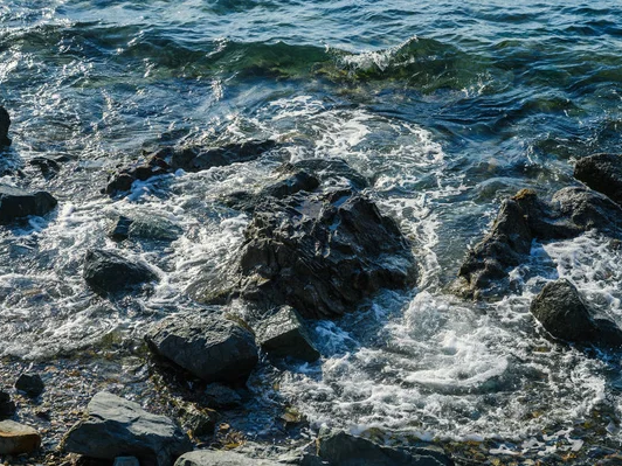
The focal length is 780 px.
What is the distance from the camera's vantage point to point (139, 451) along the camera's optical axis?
23.5 ft

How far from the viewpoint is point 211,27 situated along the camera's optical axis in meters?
22.6

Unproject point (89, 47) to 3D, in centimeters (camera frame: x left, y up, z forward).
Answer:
(602, 505, 2123)

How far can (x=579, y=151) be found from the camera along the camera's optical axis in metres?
14.5

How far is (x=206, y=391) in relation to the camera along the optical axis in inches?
335

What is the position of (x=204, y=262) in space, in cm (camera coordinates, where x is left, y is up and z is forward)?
(154, -42, 1122)

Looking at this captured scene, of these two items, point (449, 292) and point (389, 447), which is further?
point (449, 292)

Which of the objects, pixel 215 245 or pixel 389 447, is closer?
pixel 389 447

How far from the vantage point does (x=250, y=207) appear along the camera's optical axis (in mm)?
12619

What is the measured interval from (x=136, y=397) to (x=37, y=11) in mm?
19284

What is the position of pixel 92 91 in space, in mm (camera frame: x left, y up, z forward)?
(5107, 3313, 18297)

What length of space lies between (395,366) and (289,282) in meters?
1.97

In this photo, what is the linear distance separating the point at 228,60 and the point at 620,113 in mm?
9646

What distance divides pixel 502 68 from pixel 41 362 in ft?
44.1

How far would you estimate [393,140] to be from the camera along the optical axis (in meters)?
15.3

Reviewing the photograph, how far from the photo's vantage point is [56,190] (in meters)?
13.6

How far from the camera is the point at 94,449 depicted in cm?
718

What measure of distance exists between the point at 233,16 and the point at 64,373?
16.9m

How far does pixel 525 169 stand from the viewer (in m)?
13.9

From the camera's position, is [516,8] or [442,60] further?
[516,8]

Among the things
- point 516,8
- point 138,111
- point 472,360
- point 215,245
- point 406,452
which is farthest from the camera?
point 516,8

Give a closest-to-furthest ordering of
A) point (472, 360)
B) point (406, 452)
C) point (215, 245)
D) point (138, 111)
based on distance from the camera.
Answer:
point (406, 452) → point (472, 360) → point (215, 245) → point (138, 111)

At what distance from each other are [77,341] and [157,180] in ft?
16.4
